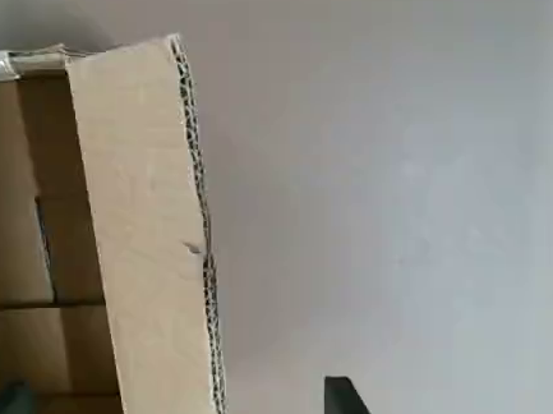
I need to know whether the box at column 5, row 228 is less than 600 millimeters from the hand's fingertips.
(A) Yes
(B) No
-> A
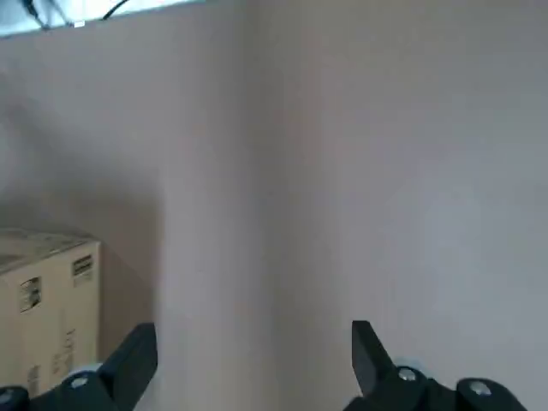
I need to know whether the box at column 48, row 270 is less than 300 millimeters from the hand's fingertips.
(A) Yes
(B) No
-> B
